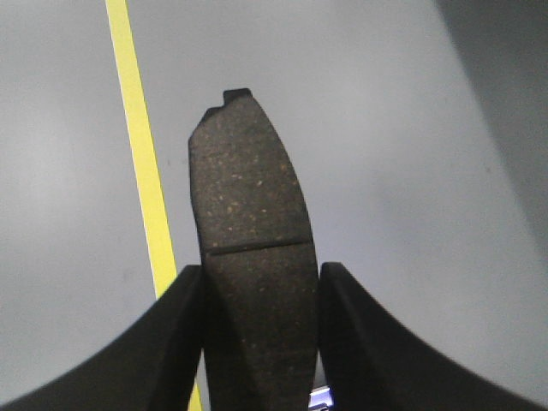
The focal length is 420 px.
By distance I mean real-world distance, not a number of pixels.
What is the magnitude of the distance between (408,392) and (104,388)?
0.148ft

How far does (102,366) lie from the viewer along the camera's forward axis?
0.231 ft

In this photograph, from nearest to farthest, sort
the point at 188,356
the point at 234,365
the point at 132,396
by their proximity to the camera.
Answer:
the point at 132,396, the point at 188,356, the point at 234,365

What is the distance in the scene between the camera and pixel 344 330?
0.09 meters

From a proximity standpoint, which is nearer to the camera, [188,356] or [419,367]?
[419,367]

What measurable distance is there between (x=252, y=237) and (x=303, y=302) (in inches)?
0.91

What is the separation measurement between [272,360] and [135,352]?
54 mm

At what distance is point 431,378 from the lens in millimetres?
67

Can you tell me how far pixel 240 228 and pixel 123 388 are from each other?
0.06 m

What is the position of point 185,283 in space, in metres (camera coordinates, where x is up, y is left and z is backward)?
(-0.023, 0.019, -0.102)

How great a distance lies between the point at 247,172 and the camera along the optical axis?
0.407ft

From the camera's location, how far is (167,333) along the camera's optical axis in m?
0.08

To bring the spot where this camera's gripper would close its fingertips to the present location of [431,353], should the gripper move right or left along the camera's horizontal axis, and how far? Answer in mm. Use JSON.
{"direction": "right", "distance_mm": 30}

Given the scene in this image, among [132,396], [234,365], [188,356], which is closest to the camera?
[132,396]

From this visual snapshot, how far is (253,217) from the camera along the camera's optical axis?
4.84 inches

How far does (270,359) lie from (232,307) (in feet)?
0.06

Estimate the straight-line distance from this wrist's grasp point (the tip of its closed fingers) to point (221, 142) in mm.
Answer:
48

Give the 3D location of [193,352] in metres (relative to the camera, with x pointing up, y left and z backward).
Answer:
(-0.038, 0.016, -0.098)

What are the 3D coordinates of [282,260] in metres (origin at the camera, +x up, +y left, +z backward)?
(-0.021, -0.005, -0.119)

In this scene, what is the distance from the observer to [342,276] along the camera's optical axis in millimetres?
106

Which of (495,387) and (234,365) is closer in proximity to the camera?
(495,387)

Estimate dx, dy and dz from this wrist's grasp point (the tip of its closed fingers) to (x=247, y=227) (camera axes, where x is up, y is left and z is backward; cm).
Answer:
(1.8, 0.5, -0.2)

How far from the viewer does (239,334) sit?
116 millimetres

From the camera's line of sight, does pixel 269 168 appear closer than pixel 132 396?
No

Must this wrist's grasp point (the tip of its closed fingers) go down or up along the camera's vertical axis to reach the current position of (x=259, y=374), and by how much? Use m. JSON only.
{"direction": "down", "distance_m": 0.021}

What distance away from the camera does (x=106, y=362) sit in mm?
71
